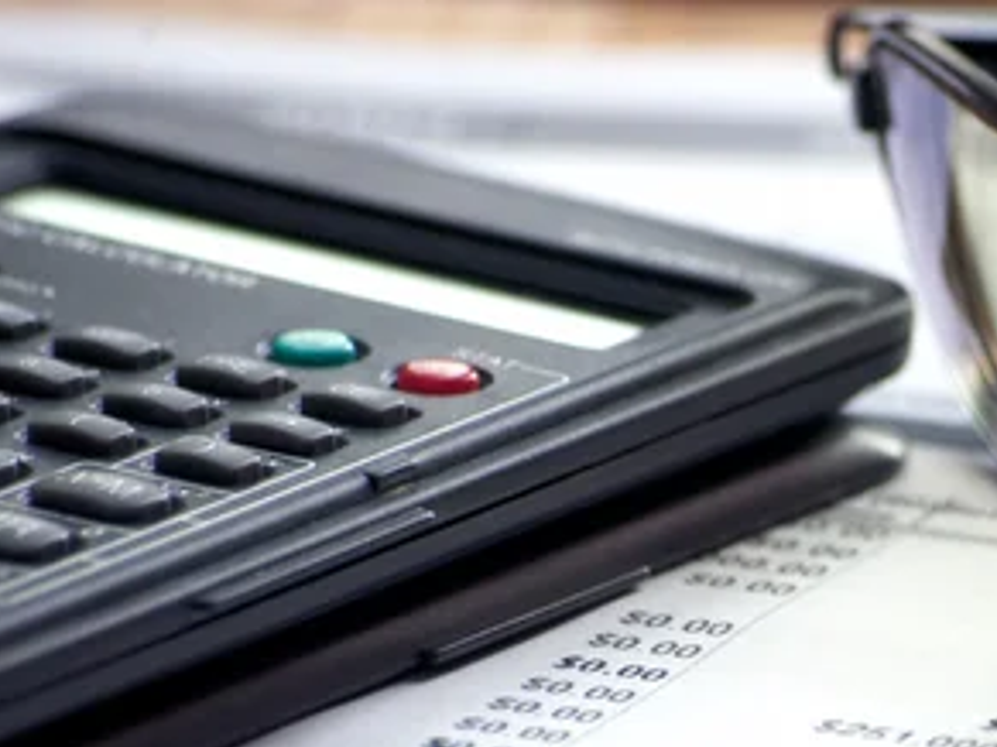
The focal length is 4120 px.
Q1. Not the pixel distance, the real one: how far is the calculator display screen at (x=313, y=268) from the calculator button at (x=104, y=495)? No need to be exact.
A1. 62mm

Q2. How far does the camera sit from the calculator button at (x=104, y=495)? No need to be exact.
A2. 304mm

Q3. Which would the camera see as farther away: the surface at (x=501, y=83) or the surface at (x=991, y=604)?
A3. the surface at (x=501, y=83)

